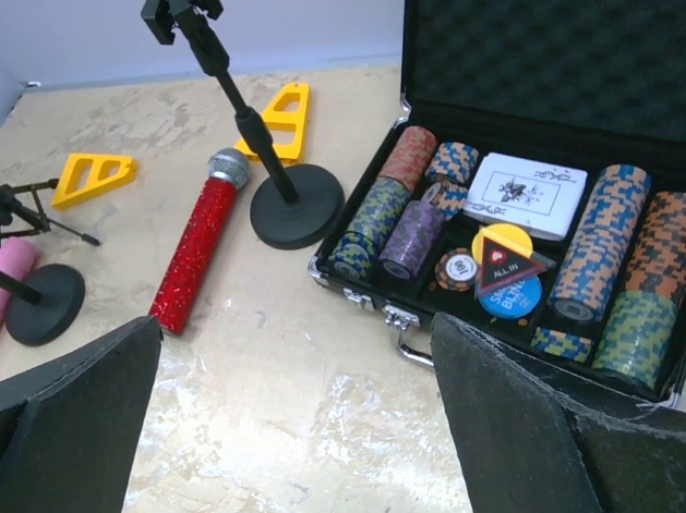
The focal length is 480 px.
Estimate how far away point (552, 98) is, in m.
0.431
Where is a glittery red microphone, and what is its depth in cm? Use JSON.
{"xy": [228, 163], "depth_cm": 54.9}
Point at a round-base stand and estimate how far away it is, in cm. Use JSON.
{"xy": [292, 226], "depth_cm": 51.5}
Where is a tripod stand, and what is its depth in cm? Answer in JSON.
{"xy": [299, 198], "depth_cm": 52.7}
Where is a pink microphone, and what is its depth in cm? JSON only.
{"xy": [16, 256], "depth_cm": 61.0}
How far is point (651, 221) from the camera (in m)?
0.373
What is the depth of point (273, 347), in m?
0.470
